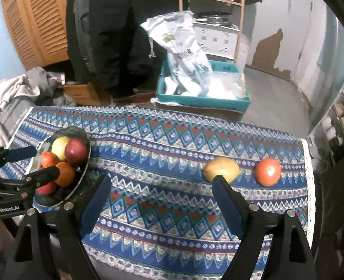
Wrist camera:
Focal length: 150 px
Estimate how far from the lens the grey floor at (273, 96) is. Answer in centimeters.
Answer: 106.2 cm
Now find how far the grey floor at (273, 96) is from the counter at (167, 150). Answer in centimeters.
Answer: 126.0 cm
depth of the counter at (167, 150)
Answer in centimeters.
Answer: 35.6 cm
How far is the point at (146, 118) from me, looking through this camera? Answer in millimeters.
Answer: 389 mm
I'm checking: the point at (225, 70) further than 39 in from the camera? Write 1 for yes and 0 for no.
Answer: 0
